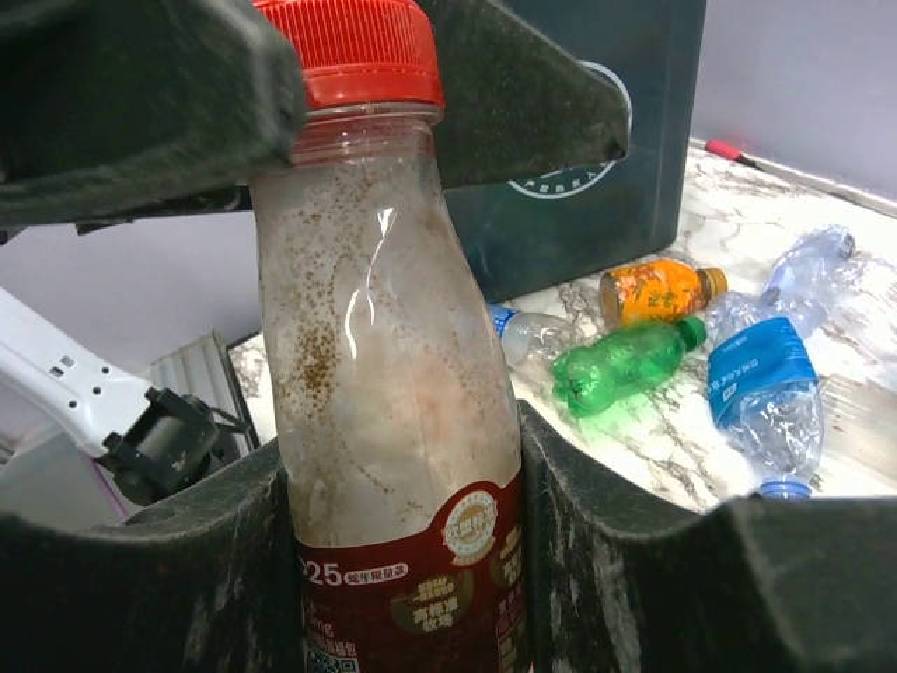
Compared with 3 centimeters, is the orange bottle near (652,290) narrower?
1: Yes
2: No
2
So if the green bottle near (631,361) were to go to where the orange bottle near (652,290) is, what's that move in the camera's left/right, up/down and forward/back?
1: 3.7 centimeters right, then 6.6 centimeters up, then 5.1 centimeters forward
2: 3.7 centimeters right, then 6.6 centimeters down, then 5.1 centimeters forward
3: 3.7 centimeters left, then 6.6 centimeters up, then 5.1 centimeters forward
4: 3.7 centimeters left, then 6.6 centimeters down, then 5.1 centimeters forward
1
With fingers that open to 4 centimeters, is the green bottle near (631,361) too wide for the gripper to close around it?
1: No
2: Yes
2
